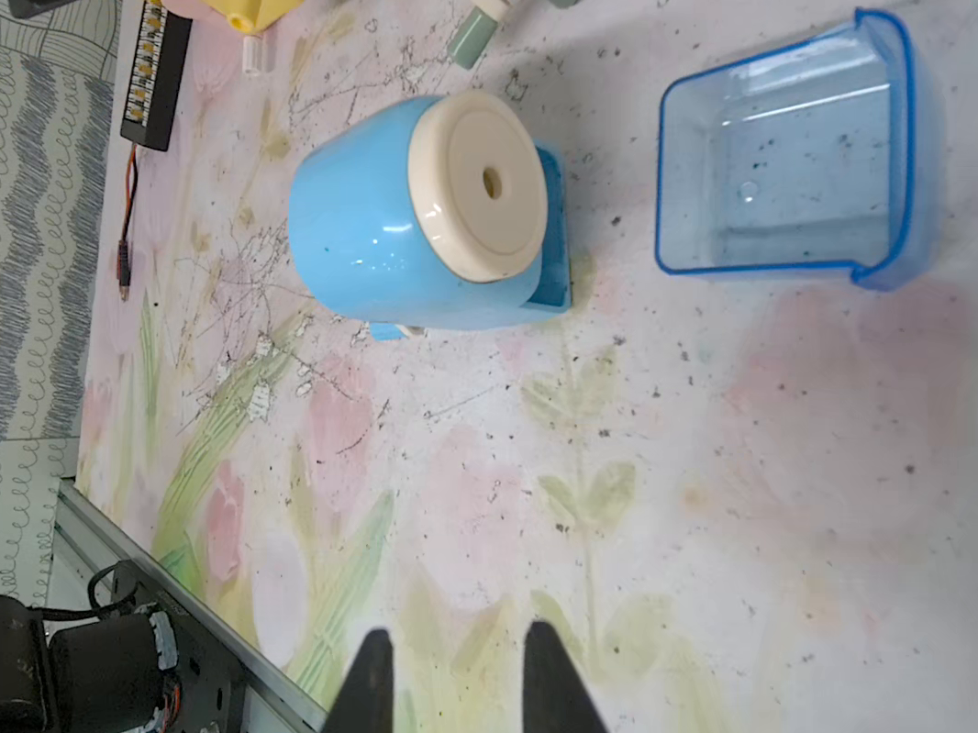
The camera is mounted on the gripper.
**How far forward is the blue pencil sharpener located at (424,204), measured from the fingertips along where the gripper points (centimetres)? Answer in a sentence.**
Projected onto the approach axis, the distance from the fingertips to the blue pencil sharpener located at (424,204) comes to 8.8 centimeters.

**If the end effector should aim straight at the blue pencil sharpener located at (424,204), what in-plane move is needed (centimetres)? Answer in a sentence.**
Getting the TCP in line with the blue pencil sharpener located at (424,204) takes 0.8 centimeters to the left and 4.1 centimeters up.

